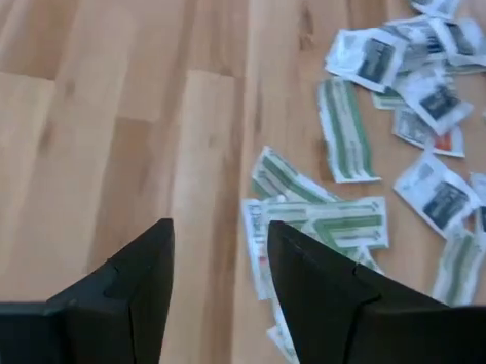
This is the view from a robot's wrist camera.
| required lateral move for the grey squares seen at (433, 193) | Right |
| gripper advance to level with the grey squares seen at (433, 193) | 12.9 centimeters |
